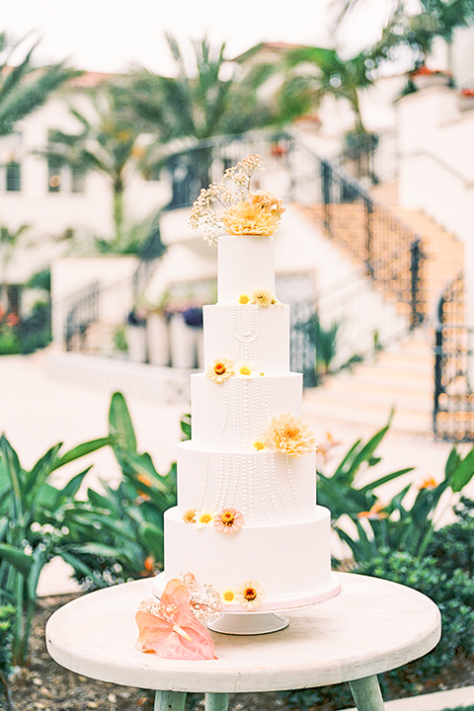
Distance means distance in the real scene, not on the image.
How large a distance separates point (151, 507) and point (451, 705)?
1.52 m

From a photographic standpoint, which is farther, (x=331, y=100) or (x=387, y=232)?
(x=331, y=100)

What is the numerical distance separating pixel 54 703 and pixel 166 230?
57.6 feet

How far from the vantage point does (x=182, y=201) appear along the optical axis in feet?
70.0

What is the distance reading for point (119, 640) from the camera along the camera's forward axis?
8.69 feet

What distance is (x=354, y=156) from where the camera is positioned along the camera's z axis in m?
22.0

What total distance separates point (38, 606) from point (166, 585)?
2.27m

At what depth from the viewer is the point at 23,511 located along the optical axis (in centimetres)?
413

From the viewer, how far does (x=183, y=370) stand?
1664cm

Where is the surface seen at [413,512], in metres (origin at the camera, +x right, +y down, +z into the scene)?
(0.81, 0.72, 4.34)

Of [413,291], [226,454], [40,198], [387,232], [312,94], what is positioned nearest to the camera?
[226,454]

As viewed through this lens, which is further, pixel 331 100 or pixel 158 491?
pixel 331 100

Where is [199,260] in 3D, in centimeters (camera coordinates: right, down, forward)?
(-86, -222, 2209)

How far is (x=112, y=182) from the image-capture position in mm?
31406

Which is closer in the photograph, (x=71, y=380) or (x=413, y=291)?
(x=413, y=291)

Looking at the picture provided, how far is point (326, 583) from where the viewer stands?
2859mm

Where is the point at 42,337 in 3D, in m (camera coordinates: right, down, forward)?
(-5.88, -0.55, 28.77)

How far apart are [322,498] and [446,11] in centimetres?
1821

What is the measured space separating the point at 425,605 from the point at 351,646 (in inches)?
17.6

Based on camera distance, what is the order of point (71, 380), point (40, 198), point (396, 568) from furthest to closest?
point (40, 198)
point (71, 380)
point (396, 568)

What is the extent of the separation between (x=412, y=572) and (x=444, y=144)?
15014 millimetres

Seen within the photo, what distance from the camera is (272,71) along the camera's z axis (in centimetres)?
2508

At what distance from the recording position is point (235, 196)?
3.03 metres
